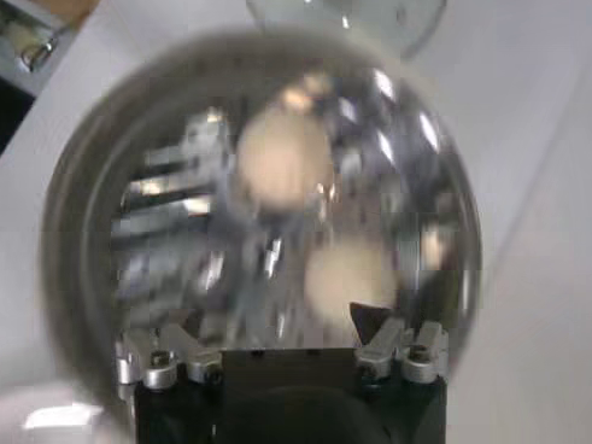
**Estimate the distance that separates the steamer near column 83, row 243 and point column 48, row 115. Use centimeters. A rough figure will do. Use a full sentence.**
From the steamer near column 83, row 243 to point column 48, row 115 it is 23 cm.

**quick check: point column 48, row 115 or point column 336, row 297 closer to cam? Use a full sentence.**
Of point column 48, row 115 and point column 336, row 297, nearest the camera position is point column 336, row 297.

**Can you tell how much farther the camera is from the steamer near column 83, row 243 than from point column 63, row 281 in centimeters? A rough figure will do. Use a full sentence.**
Relative to point column 63, row 281, the steamer near column 83, row 243 is further back by 4 cm.

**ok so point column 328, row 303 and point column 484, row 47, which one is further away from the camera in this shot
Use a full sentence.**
Given point column 328, row 303 and point column 484, row 47, the farther one from the lens is point column 484, row 47.

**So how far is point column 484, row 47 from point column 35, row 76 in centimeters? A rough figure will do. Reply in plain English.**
Straight-line distance, point column 484, row 47 to point column 35, row 76: 101 cm.

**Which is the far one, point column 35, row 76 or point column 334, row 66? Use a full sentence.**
From the camera's viewpoint, the farther of point column 35, row 76 and point column 334, row 66 is point column 35, row 76.

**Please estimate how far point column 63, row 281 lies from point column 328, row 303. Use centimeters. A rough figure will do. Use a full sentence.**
The Euclidean distance from point column 63, row 281 to point column 328, row 303 measures 19 cm.

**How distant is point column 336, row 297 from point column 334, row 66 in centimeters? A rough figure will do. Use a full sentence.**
Between point column 334, row 66 and point column 336, row 297, the distance is 17 cm.

